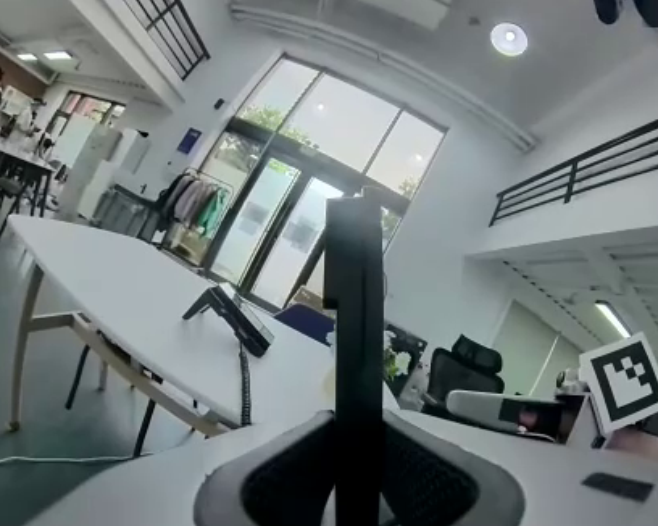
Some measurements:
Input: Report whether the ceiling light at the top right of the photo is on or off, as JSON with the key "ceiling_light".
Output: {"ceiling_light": "on"}
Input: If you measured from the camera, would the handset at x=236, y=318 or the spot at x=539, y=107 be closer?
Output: the handset at x=236, y=318
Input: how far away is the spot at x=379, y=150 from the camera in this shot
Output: 3.97 m
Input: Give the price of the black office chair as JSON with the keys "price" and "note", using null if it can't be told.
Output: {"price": null, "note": "The photo doesn't show what the chair cost."}
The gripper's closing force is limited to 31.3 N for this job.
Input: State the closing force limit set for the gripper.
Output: The gripper's closing force limit is 31.3 N.
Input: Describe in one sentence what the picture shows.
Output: A tilted view of a bright, high-ceilinged office with white tables, a black desk phone, a rack of clothes by tall glass doors, an office chair and a black-and-white square marker on the right.
